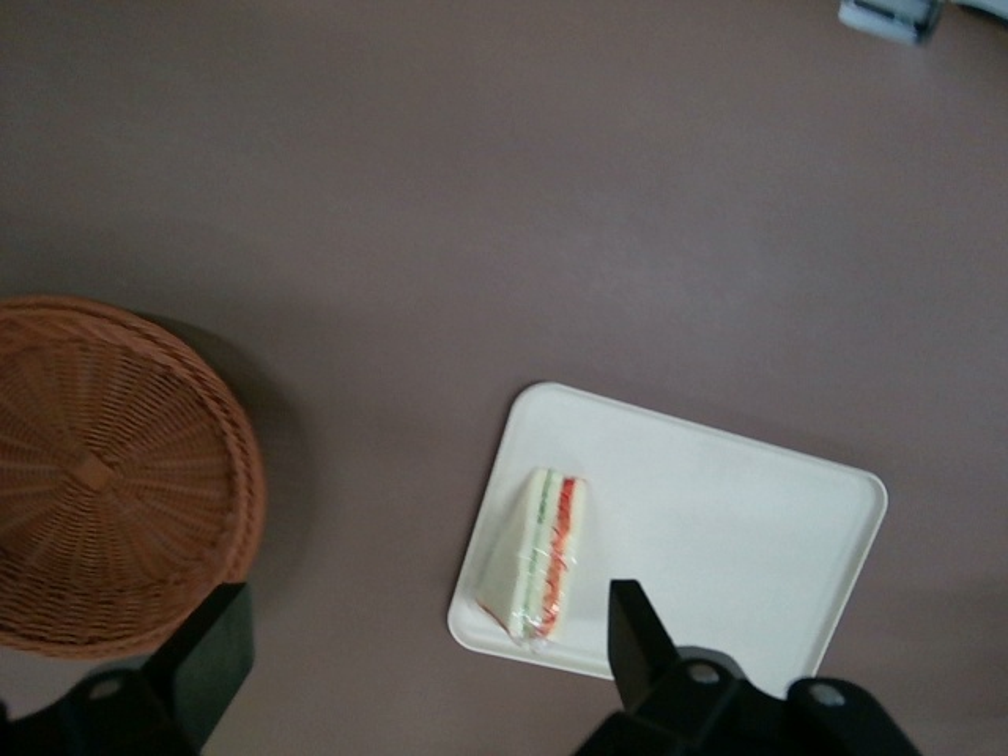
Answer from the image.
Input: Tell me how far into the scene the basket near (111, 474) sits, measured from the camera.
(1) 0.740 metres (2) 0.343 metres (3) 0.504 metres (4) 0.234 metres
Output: 3
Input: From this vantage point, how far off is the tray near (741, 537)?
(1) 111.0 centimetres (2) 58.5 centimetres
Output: 2
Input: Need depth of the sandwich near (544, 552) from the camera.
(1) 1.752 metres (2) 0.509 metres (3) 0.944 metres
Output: 2
